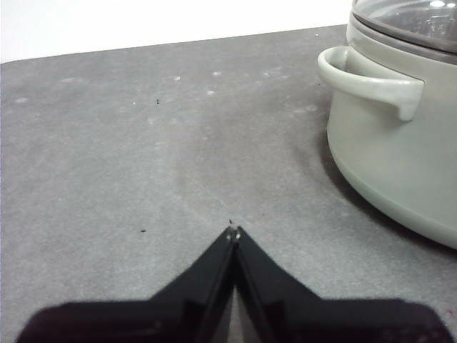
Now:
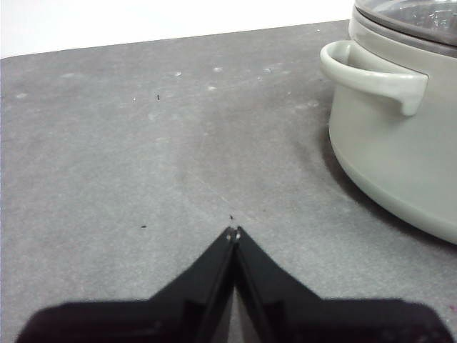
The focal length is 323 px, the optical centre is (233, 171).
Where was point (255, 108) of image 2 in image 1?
[255, 112]
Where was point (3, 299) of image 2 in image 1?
[3, 304]
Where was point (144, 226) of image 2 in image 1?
[144, 231]
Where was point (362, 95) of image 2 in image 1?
[360, 100]
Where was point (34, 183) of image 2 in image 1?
[34, 187]
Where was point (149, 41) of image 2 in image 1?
[149, 45]
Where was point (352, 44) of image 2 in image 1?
[349, 50]
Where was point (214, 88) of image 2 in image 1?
[213, 92]
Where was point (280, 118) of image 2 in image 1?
[279, 123]
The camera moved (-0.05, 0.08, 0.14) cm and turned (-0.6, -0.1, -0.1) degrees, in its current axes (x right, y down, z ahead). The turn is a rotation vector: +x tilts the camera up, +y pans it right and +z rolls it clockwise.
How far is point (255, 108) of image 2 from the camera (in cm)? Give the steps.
Match in image 1: (255, 112)
Lens distortion: small
Without the rotation = (255, 112) rotated by (0.6, 0.1, 0.1) degrees = (256, 109)
Disparity in x = 256 - 255 = 1 px, too small to triangulate
Estimated depth ≈ 41.7 cm
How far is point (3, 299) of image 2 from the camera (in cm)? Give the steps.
Match in image 1: (3, 304)
Lens distortion: small
Without the rotation = (3, 304) rotated by (0.6, 0.1, 0.1) degrees = (5, 300)
Disparity in x = 5 - 3 = 2 px, too small to triangulate
Estimated depth ≈ 22.1 cm
